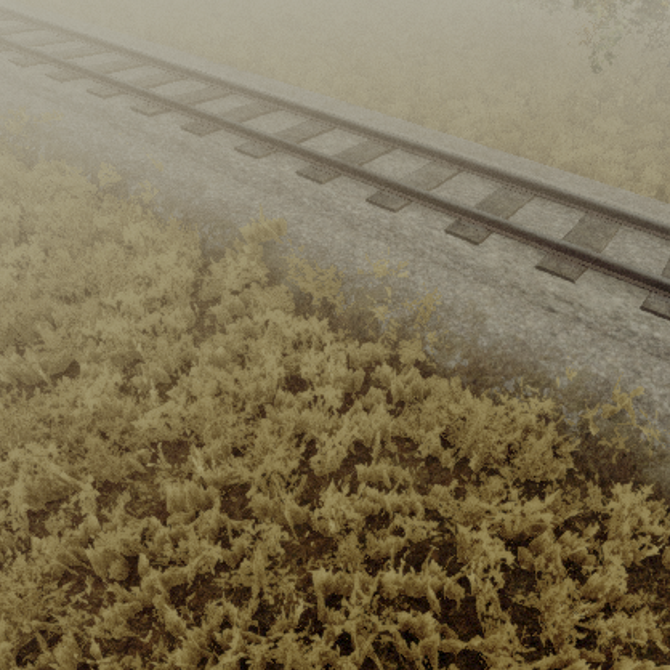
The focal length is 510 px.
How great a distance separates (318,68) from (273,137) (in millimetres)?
6371

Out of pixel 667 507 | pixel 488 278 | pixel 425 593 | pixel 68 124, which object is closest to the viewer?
pixel 425 593

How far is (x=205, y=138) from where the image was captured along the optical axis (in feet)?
32.0

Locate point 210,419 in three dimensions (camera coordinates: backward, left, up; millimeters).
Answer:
(-5075, 1150, -825)

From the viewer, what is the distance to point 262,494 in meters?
4.56

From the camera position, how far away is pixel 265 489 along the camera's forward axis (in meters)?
4.66

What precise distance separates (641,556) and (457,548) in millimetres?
1649

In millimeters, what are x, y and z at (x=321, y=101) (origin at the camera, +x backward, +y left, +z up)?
(-11941, 195, 5117)

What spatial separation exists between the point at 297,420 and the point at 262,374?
2.62ft

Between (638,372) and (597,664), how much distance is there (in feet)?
9.94

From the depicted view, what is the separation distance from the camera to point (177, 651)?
144 inches

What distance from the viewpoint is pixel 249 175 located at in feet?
28.9

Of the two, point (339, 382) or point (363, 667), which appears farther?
point (339, 382)

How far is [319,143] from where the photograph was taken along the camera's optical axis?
9688mm

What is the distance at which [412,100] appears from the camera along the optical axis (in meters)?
12.8

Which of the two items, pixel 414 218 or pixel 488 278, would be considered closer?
pixel 488 278

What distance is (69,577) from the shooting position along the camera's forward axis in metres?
4.39

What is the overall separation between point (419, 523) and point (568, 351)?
2.78 m

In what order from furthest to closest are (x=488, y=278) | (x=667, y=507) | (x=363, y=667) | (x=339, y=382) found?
(x=488, y=278) > (x=339, y=382) > (x=667, y=507) > (x=363, y=667)

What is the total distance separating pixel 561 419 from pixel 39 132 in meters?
10.3

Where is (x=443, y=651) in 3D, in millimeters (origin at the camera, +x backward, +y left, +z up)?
(-3734, -848, -2465)

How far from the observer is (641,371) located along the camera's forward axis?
17.3ft

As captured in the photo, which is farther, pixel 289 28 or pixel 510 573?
pixel 289 28
